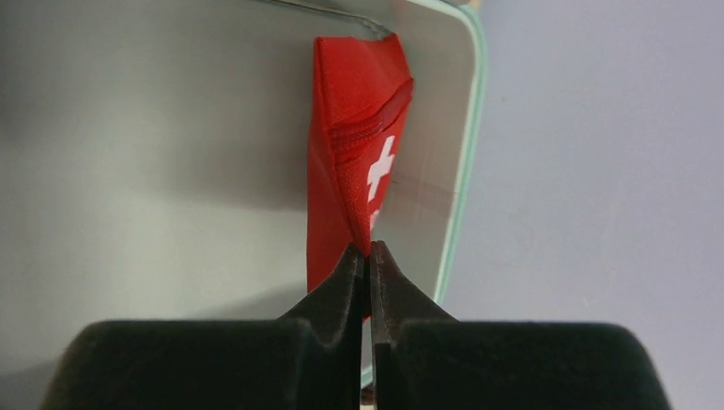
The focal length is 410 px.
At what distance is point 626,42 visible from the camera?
12.31 inches

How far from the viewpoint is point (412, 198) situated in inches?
11.40

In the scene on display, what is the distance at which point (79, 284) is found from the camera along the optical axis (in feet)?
0.625

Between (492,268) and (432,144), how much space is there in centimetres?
17.8

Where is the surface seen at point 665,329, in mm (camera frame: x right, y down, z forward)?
(227, 93, 296)

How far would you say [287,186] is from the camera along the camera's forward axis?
26.1 centimetres

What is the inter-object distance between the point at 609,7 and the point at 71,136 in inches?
14.84

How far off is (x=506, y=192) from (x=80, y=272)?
33.3 cm

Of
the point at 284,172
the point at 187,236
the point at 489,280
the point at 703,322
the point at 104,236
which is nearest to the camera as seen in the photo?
the point at 104,236

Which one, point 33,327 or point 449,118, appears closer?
point 33,327

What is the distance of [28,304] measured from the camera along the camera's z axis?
0.179 metres

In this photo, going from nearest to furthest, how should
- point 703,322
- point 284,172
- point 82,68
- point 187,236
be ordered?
1. point 82,68
2. point 187,236
3. point 284,172
4. point 703,322

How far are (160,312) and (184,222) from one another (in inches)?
2.01

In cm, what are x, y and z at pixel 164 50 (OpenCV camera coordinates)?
(-9.1, -7.1, 18.9)

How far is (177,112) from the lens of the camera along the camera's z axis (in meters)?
0.201

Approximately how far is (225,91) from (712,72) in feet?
1.062

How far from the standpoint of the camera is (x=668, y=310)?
11.59 inches

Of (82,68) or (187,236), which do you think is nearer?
(82,68)

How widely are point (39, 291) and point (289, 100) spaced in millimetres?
154

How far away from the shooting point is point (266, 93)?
0.232 m

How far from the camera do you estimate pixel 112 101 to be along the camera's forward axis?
0.590 ft

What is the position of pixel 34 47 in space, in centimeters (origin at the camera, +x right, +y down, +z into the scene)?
(-12.5, -6.0, 15.7)
